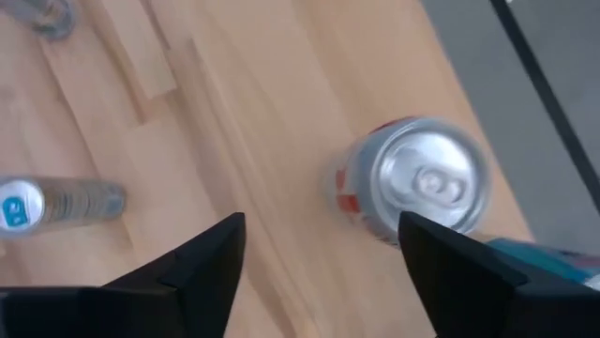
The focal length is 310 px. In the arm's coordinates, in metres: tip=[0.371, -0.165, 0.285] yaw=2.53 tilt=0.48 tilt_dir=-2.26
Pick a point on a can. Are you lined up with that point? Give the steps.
Can: at (411, 169)
Where the gripper would land: (303, 214)
Error right in the image: about 0.040 m
Error up in the image: about 0.022 m
Image right, in the arm's axes = (cos(yaw), sin(yaw)) = (cos(2.53), sin(2.53)) = (-0.819, 0.574)
Image up, in the arm's axes = (-sin(yaw), cos(yaw)) = (-0.574, -0.819)
Move = error right * image right + error up * image up = 0.040 * (-0.819, 0.574) + 0.022 * (-0.574, -0.819) = (-0.045, 0.005) m
New position = tip + move = (0.371, -0.165) + (-0.045, 0.005) = (0.326, -0.160) m
Length of the move = sqrt((-0.045)^2 + 0.005^2) = 0.045 m
Lined up (within 0.02 m)? 0.045 >= 0.02, so no
